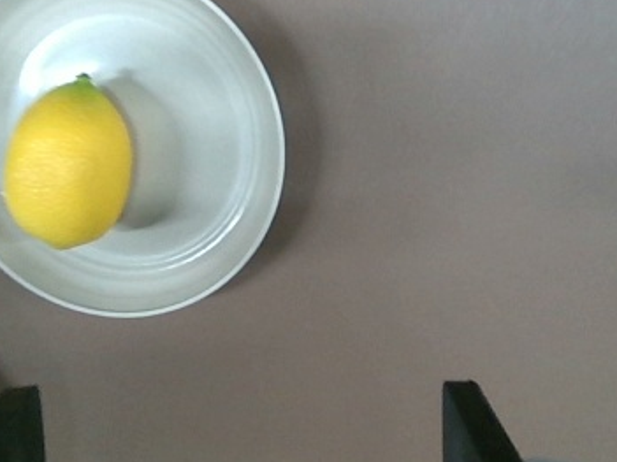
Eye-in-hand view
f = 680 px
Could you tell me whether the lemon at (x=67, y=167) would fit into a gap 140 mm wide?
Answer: yes
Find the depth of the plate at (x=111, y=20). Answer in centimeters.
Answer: 37.3 cm
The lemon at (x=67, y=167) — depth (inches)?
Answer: 13.0 in
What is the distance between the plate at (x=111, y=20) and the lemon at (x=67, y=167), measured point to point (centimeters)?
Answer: 9.0 cm
